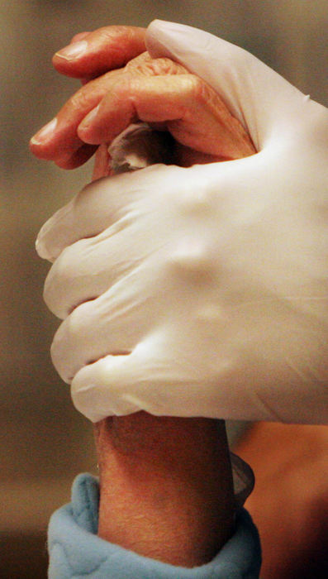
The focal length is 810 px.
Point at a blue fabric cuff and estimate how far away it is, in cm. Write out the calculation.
Location: (127, 563)
Endpoints: (49, 537), (259, 563)
Size in pixels = sqrt((259 - 49)^2 + (563 - 537)^2) = 212 px
Physical size ≈ 10.5 cm
Depth = focal length * physical size / size in pixels = 810 * 10.5 / 212 = 40.1 cm
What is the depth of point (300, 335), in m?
0.38
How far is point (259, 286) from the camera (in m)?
0.39
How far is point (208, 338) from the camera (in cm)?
38.6
